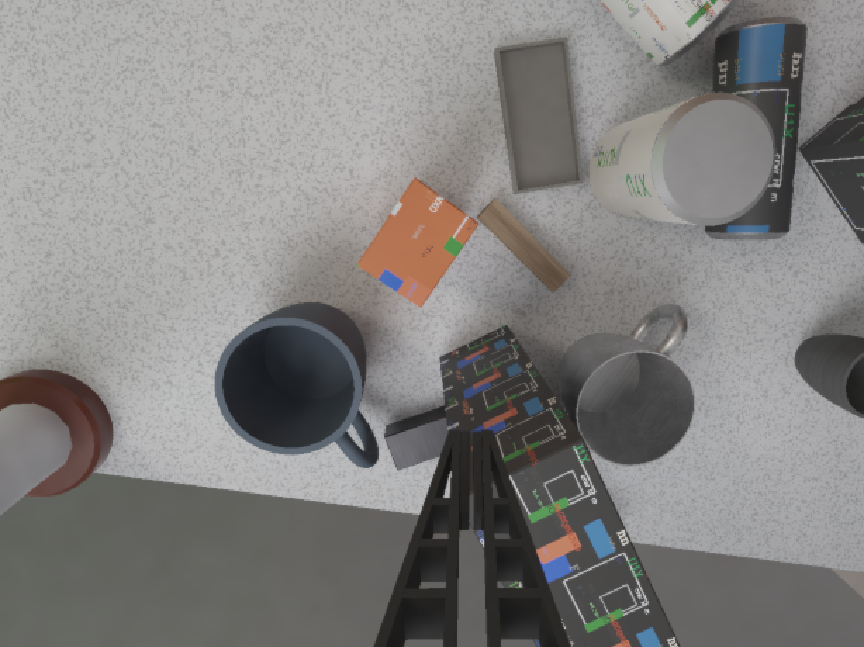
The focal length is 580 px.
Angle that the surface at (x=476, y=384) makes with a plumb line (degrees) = 0 deg
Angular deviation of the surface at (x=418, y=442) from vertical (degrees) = 90 deg
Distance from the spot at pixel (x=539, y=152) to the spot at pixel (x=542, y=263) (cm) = 7.7 centimeters
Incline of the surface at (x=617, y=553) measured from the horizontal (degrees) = 0 deg
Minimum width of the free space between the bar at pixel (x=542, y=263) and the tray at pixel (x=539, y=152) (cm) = 1.2 centimeters
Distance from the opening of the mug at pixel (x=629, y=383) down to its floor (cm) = 7.6 centimeters
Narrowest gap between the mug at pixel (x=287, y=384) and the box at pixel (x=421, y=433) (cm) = 0.8 centimeters
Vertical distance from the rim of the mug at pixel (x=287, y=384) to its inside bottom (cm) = 7.4 centimeters
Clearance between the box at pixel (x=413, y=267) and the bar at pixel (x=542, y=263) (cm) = 0.9 centimeters
